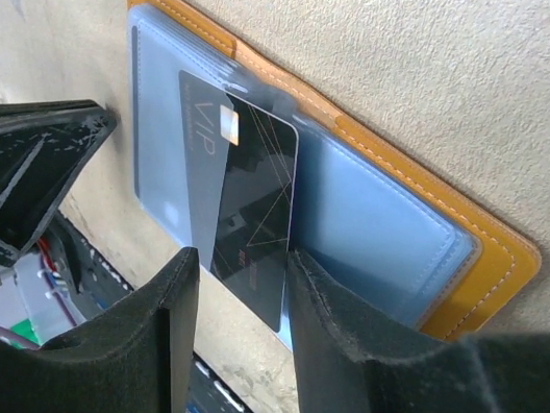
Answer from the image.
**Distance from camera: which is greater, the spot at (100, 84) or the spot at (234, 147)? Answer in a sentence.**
As for the spot at (100, 84) and the spot at (234, 147), the farther away is the spot at (100, 84).

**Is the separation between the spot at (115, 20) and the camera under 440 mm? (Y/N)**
Y

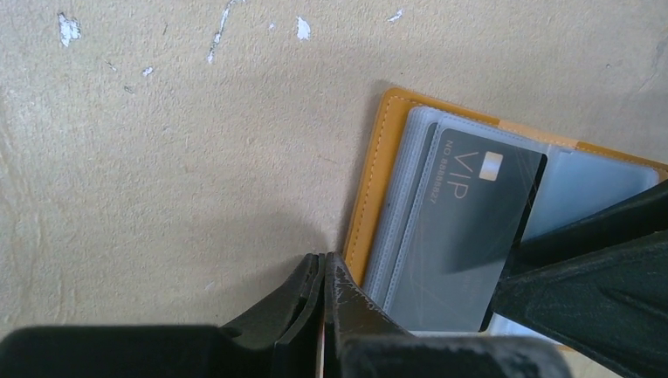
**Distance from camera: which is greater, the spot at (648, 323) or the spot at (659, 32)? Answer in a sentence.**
As for the spot at (648, 323) and the spot at (659, 32), the farther away is the spot at (659, 32).

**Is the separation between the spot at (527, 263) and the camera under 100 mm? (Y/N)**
N

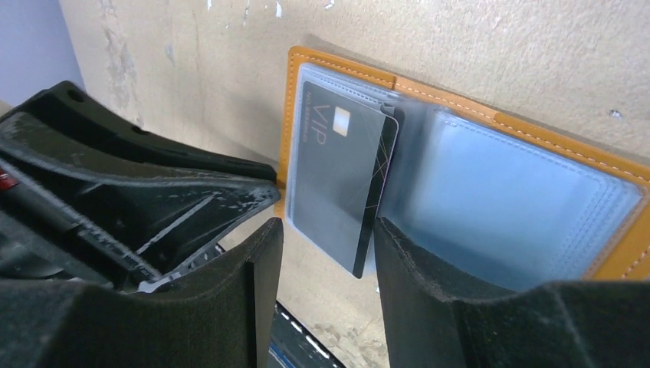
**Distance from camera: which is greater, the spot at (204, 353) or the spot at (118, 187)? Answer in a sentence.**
As for the spot at (204, 353) and the spot at (118, 187), the farther away is the spot at (118, 187).

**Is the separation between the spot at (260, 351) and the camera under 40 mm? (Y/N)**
N

